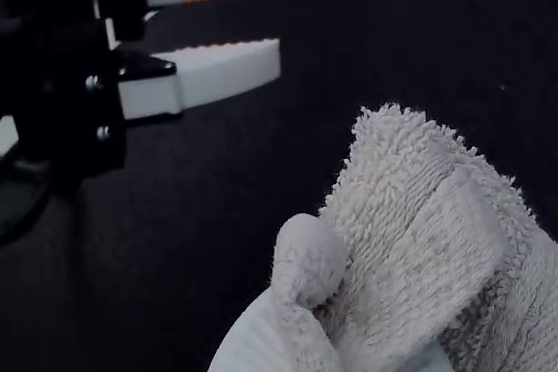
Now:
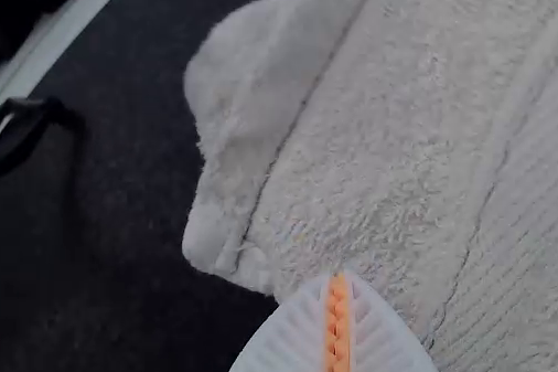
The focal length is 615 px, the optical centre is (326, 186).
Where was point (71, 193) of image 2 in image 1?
[77, 264]
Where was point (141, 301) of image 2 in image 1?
[168, 368]
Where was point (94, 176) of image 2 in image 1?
[101, 253]
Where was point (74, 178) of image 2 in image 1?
[78, 250]
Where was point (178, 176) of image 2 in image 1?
[192, 269]
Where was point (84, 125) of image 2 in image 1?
[82, 201]
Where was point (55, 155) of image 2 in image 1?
[52, 222]
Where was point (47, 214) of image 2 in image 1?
[52, 278]
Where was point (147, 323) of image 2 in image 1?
out of view
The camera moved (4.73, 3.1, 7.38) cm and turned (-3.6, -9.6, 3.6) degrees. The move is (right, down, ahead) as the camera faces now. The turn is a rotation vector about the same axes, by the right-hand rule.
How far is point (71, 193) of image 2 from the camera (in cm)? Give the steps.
Match in image 1: (77, 264)
Lens distortion: too large to triangulate
Depth by eye ≈ 31.8 cm
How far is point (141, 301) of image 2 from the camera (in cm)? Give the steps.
Match in image 1: (168, 368)
Lens distortion: too large to triangulate
Depth by eye ≈ 22.6 cm
